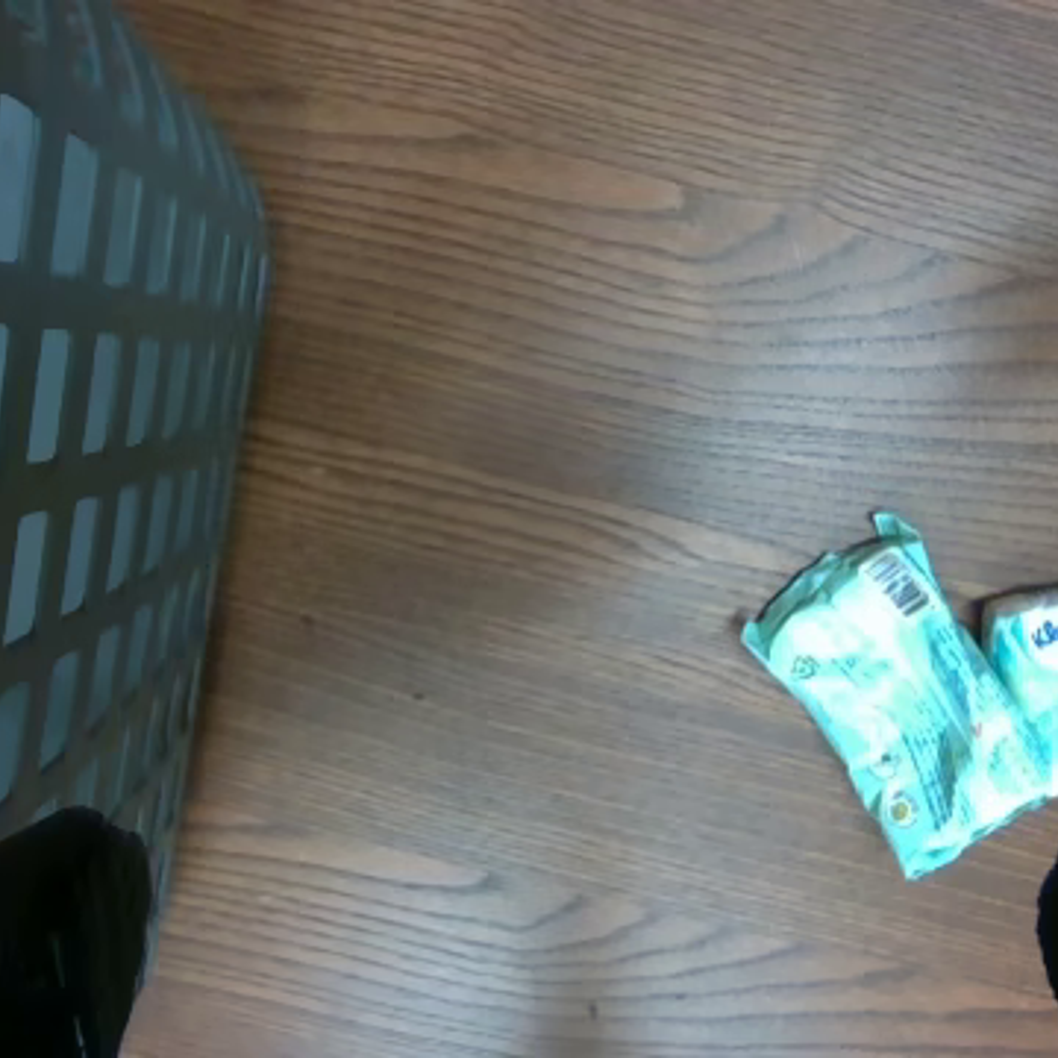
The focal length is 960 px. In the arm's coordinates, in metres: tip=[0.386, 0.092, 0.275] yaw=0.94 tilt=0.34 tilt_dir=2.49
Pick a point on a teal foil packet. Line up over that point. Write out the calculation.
Teal foil packet: pixel (859, 642)
Where the gripper would land: (580, 533)
Error right in the picture ≈ 0.104 m
Error up in the picture ≈ -0.038 m
Picture right, in the arm's axes = (cos(yaw), sin(yaw)) = (cos(0.94), sin(0.94)) = (0.590, 0.808)
Picture up, in the arm's axes = (-sin(yaw), cos(yaw)) = (-0.808, 0.590)
Move = error right * picture right + error up * picture up = 0.104 * (0.590, 0.808) + (-0.038) * (-0.808, 0.590) = (0.092, 0.062) m
Target = tip + move = (0.386, 0.092) + (0.092, 0.062) = (0.478, 0.154) m
Distance to move = sqrt(0.092^2 + 0.062^2) = 0.111 m
Lined up before moving (within 0.02 m)? 0.111 >= 0.02, so no
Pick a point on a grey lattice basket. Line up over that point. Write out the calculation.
Grey lattice basket: pixel (48, 254)
Where the gripper would land: (580, 533)
Error right in the picture ≈ -0.097 m
Error up in the picture ≈ 0.073 m
Picture right, in the arm's axes = (cos(yaw), sin(yaw)) = (cos(0.94), sin(0.94)) = (0.590, 0.808)
Picture up, in the arm's axes = (-sin(yaw), cos(yaw)) = (-0.808, 0.590)
Move = error right * picture right + error up * picture up = -0.097 * (0.590, 0.808) + 0.073 * (-0.808, 0.590) = (-0.116, -0.035) m
Target = tip + move = (0.386, 0.092) + (-0.116, -0.035) = (0.270, 0.057) m
Distance to move = sqrt((-0.116)^2 + (-0.035)^2) = 0.121 m
Lined up before moving (within 0.02 m)? 0.121 >= 0.02, so no
